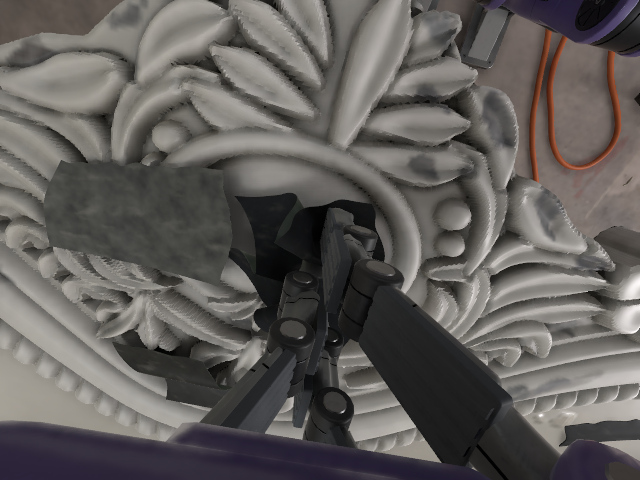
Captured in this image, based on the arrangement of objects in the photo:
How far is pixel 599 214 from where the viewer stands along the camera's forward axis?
937mm

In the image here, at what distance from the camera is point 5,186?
17.4 centimetres

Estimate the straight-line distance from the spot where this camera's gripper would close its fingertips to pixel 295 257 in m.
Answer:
0.026

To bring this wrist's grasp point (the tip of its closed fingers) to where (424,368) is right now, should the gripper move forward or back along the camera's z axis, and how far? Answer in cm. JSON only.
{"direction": "back", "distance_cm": 8.7}

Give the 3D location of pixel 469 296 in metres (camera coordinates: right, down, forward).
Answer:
(0.102, 0.039, 0.194)

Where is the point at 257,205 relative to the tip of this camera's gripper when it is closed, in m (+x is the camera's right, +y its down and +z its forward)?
(-0.036, -0.043, 0.022)

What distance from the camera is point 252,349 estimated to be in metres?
0.214

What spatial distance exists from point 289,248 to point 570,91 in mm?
1090

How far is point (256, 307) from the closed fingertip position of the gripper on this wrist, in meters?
0.072

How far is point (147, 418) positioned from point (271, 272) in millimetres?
211

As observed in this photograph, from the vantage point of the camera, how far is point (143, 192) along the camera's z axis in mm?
168

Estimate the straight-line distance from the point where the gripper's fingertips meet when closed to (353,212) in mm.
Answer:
41

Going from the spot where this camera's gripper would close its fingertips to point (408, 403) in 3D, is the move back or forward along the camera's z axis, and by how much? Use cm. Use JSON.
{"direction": "back", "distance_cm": 8.3}

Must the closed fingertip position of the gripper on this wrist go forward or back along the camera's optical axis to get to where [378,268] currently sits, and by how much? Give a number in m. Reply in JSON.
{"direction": "back", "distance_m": 0.063}

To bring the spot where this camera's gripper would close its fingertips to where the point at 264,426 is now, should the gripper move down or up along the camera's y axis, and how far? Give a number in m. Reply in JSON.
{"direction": "down", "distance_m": 0.027}

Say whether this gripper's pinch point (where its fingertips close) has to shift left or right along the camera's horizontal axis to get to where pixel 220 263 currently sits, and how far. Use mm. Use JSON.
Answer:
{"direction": "left", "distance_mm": 60}

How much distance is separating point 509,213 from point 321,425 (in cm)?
16.7

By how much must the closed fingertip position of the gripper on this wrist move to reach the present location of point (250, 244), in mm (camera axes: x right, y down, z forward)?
(-44, -20, 38)

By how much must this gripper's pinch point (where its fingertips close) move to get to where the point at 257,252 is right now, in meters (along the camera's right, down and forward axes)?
(-0.034, -0.016, 0.013)

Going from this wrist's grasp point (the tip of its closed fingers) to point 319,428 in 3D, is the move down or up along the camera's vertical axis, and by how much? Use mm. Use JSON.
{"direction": "down", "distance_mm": 42}
